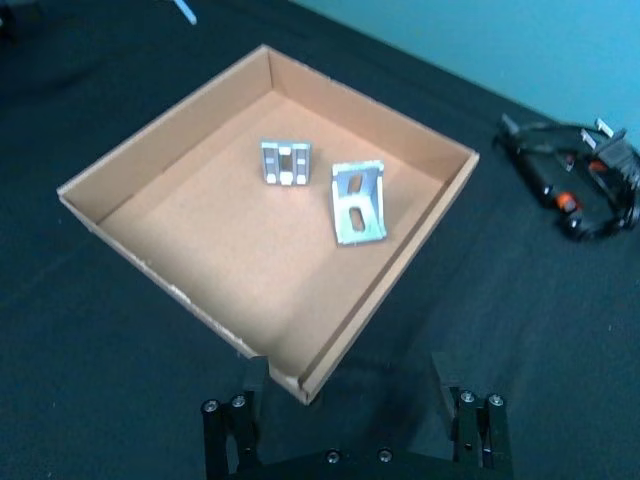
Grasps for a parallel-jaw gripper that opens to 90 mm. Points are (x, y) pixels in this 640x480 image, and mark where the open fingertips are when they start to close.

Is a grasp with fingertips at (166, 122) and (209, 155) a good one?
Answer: Yes

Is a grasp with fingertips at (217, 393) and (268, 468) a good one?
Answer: No

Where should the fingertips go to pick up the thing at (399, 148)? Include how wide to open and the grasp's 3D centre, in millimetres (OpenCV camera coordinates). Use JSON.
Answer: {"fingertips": [[391, 252], [422, 270]], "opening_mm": 24, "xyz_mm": [59, 14, 265]}

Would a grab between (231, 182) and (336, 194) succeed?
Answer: No

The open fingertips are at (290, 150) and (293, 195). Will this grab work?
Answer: Yes

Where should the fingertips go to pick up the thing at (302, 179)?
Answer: [[240, 178], [331, 164]]

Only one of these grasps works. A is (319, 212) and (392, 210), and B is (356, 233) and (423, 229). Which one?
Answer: A

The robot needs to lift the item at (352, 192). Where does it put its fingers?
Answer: [[317, 216], [395, 206]]

